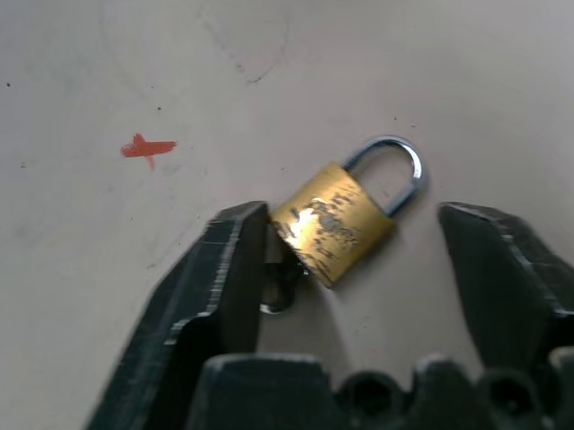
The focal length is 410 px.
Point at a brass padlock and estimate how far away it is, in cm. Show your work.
Position in the image: (331, 223)
Edges: (324, 168), (386, 235)
Span in pixels = √((386 − 324)² + (235 − 168)²) = 91 px
Physical span ≈ 2.3 cm
Distance from the camera = focal length × physical span / span in pixels = 410 × 2.3 / 91 = 10.4 cm
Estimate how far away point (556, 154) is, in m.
0.11
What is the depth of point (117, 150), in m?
0.12
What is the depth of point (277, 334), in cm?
10.2
